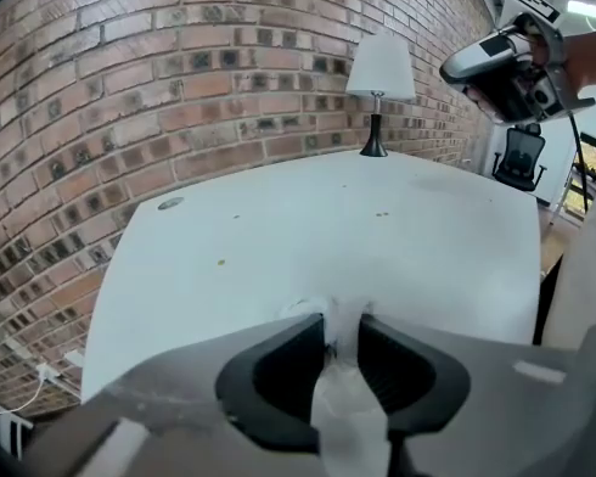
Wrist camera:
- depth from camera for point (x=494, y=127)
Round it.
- about 147cm
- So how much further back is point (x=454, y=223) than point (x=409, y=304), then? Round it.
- about 7cm
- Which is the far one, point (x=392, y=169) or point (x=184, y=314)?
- point (x=392, y=169)
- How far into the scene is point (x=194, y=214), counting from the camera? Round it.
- about 30cm
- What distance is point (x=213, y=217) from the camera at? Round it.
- about 29cm
